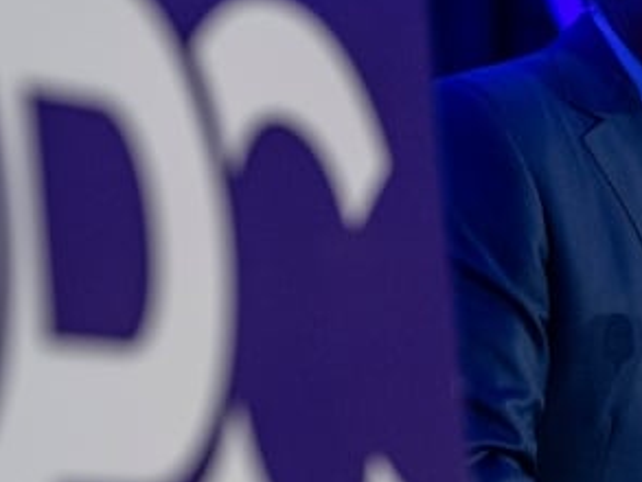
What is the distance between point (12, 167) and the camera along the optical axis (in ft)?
3.01

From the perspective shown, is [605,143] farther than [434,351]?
Yes

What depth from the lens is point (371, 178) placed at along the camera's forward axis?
1087mm

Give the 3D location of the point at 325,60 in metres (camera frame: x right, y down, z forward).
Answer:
(0.00, -0.07, 1.07)

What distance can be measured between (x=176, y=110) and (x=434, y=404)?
18cm

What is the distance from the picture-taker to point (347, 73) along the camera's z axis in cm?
109

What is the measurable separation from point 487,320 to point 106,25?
3.86 ft

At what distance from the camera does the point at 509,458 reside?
2.08 metres

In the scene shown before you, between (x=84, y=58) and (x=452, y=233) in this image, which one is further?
(x=452, y=233)

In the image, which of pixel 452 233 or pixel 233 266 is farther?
pixel 452 233

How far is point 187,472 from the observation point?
0.97 meters

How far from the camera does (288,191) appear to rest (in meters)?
1.04

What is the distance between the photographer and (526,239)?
2.17m

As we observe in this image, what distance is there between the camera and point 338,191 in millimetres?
1064

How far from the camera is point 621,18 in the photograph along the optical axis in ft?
7.86

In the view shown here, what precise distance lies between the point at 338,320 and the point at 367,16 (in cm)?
13

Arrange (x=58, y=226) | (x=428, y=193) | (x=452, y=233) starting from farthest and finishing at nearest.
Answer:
(x=452, y=233) → (x=428, y=193) → (x=58, y=226)

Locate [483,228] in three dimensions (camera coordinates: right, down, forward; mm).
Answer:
(127, -9, 2177)

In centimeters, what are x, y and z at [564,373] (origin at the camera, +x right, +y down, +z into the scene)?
(19, 10, 216)

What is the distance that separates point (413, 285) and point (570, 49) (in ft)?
4.30

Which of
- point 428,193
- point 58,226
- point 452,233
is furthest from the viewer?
point 452,233

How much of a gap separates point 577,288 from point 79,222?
1263mm
